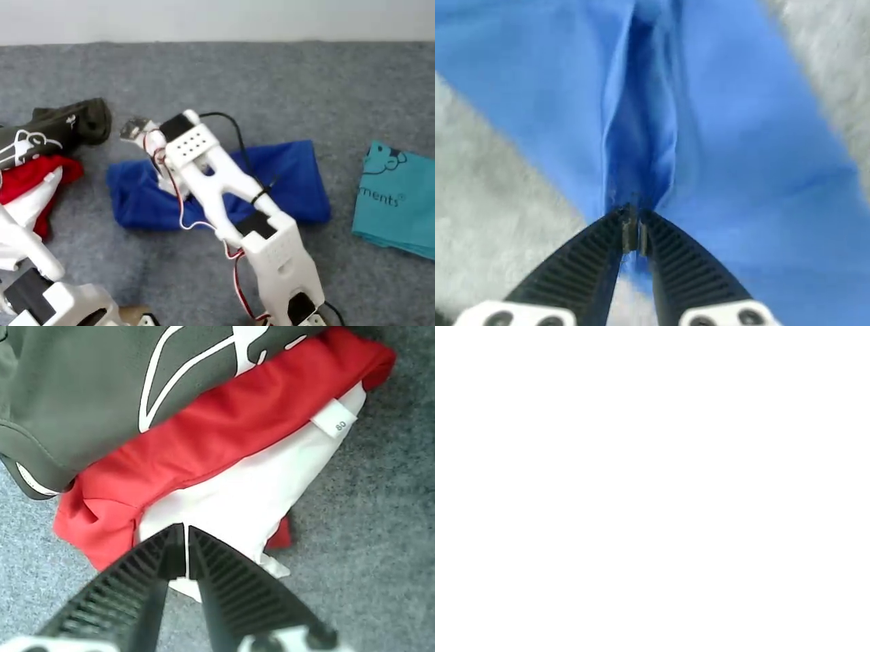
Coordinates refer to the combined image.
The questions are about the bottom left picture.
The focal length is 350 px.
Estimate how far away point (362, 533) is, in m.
0.222
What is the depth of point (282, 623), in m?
0.081
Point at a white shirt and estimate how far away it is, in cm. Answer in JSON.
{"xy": [238, 496], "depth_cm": 19.0}
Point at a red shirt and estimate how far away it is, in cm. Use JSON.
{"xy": [229, 434], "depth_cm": 17.8}
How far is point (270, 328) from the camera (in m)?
0.156
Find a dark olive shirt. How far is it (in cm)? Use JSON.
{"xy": [113, 372], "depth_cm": 16.6}
